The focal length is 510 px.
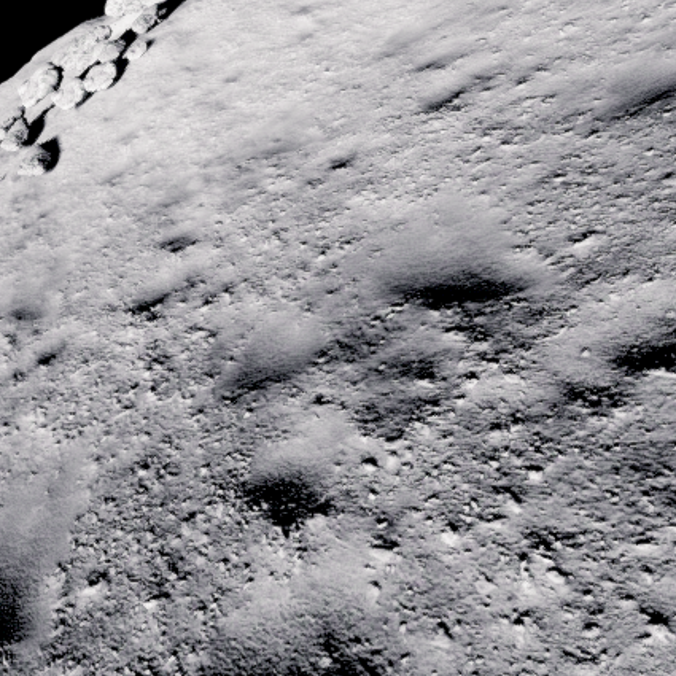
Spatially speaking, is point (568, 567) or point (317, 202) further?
point (317, 202)

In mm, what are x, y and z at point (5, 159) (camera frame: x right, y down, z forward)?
(-7621, -4091, 11017)

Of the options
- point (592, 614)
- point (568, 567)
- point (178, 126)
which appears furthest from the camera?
point (178, 126)

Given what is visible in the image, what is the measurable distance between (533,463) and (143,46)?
11990mm

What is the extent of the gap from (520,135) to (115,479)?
477cm

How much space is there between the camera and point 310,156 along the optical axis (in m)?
6.38

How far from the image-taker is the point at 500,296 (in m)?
3.66

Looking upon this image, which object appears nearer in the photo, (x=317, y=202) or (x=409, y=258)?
(x=409, y=258)

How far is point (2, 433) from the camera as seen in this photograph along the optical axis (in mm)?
5213

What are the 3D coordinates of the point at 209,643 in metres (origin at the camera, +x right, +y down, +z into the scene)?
(-0.71, 1.66, 2.88)

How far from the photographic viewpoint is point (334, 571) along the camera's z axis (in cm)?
286

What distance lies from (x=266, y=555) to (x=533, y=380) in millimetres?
1895

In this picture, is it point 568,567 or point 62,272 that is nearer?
point 568,567

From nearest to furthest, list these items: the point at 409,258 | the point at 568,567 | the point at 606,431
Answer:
the point at 568,567 < the point at 606,431 < the point at 409,258

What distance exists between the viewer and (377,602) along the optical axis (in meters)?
2.67

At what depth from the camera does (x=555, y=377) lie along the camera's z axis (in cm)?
306

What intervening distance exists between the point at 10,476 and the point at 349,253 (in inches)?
151

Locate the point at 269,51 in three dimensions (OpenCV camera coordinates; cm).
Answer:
(-125, -519, 880)

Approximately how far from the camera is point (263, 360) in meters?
4.36

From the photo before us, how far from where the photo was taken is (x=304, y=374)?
403 cm

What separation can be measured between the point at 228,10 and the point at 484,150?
8.49m

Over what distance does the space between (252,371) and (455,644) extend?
2.54 m

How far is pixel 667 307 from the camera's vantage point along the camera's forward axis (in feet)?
9.91
